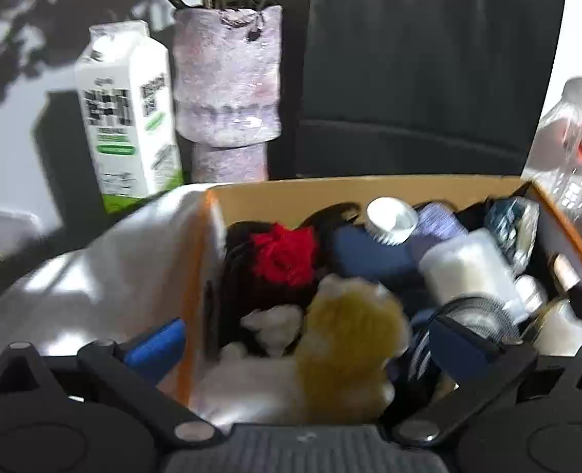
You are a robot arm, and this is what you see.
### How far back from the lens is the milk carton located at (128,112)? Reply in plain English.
From the viewpoint of this photo, the milk carton located at (128,112) is 32.8 cm away.

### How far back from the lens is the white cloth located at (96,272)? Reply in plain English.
From the viewpoint of this photo, the white cloth located at (96,272) is 26.3 cm away.

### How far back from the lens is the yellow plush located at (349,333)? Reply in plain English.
From the viewpoint of this photo, the yellow plush located at (349,333) is 19.5 cm away.

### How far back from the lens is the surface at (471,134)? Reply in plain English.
From the viewpoint of this photo, the surface at (471,134) is 35.2 cm away.

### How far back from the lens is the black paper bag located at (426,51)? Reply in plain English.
From the viewpoint of this photo, the black paper bag located at (426,51) is 31.9 cm away.

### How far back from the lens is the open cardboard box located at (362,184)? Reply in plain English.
From the viewpoint of this photo, the open cardboard box located at (362,184) is 32.8 cm away.

